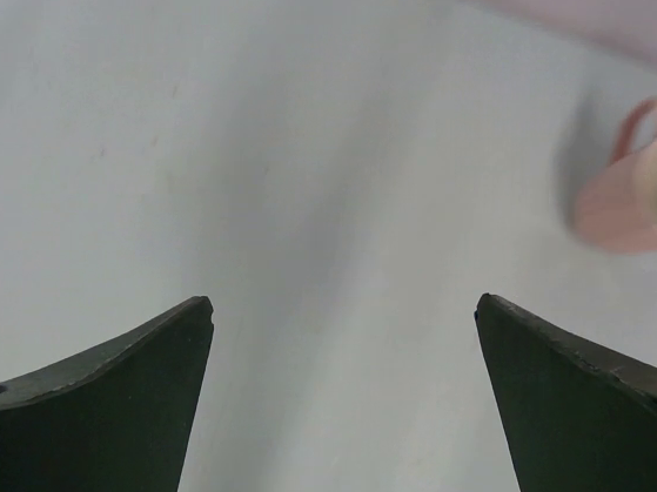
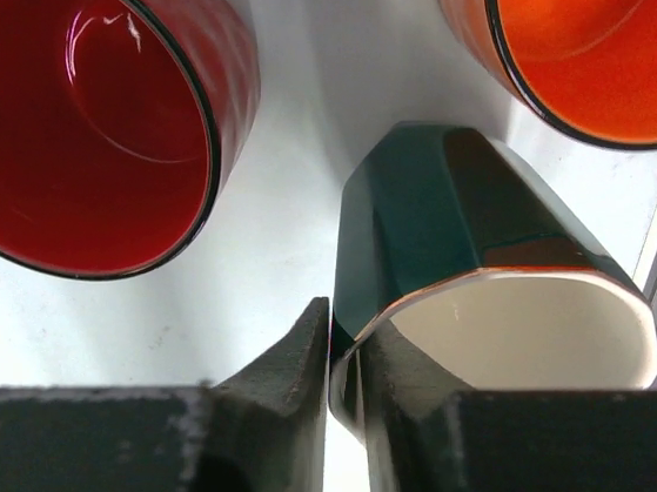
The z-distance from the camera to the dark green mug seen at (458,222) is 11.5cm.
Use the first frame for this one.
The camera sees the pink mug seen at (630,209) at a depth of 31.3cm.
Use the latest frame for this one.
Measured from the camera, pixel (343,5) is 17.3cm away.
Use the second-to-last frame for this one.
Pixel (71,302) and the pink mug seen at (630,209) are 44.8cm apart.
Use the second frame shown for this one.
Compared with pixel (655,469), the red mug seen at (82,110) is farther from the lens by 16.4cm.
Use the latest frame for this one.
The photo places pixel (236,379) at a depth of 8.4cm.
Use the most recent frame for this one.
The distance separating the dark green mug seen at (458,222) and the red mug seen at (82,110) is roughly 16.4cm.
